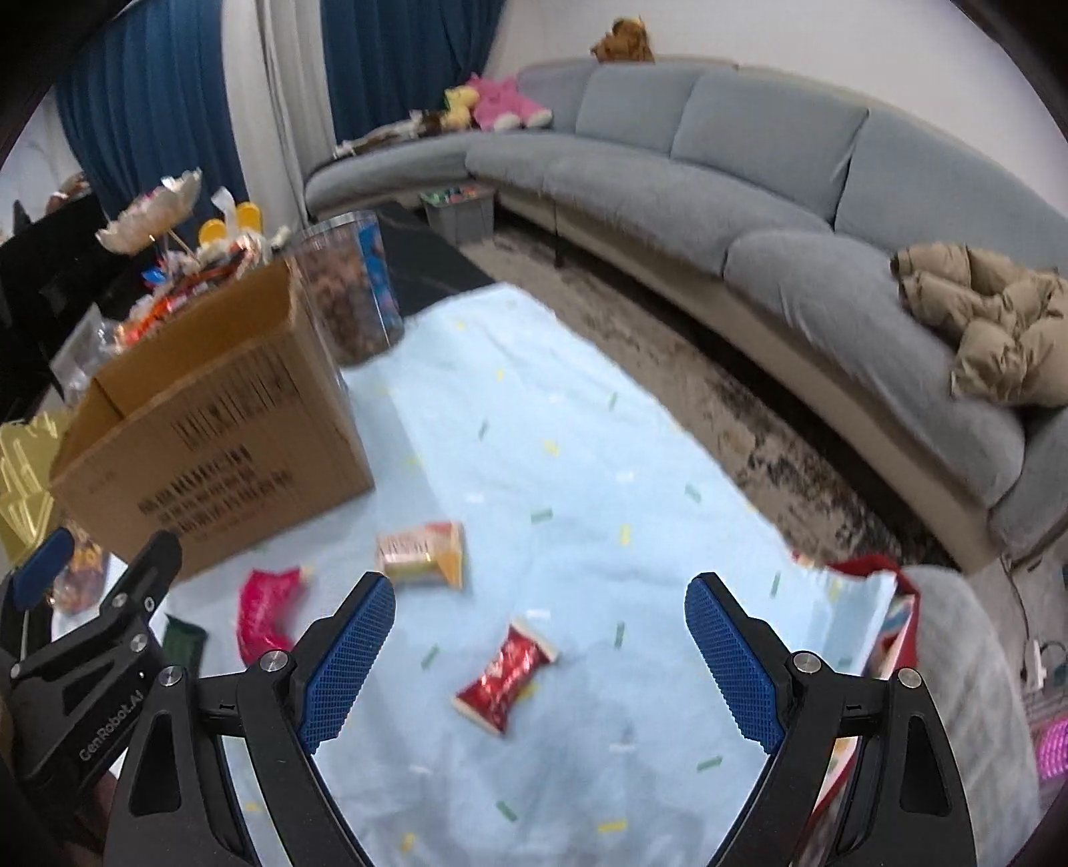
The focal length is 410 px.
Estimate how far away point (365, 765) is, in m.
0.170
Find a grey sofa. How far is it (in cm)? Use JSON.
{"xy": [735, 201], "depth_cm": 74.9}
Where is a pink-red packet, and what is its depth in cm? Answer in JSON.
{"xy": [268, 614], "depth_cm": 20.3}
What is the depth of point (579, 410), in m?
0.330
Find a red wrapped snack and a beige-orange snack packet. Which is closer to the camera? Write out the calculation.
Red wrapped snack: pixel (506, 677), depth ≈ 19.3 cm
Beige-orange snack packet: pixel (424, 552), depth ≈ 22.9 cm
Comparison: 19.3 < 22.9
Closer: red wrapped snack
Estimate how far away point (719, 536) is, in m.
0.255
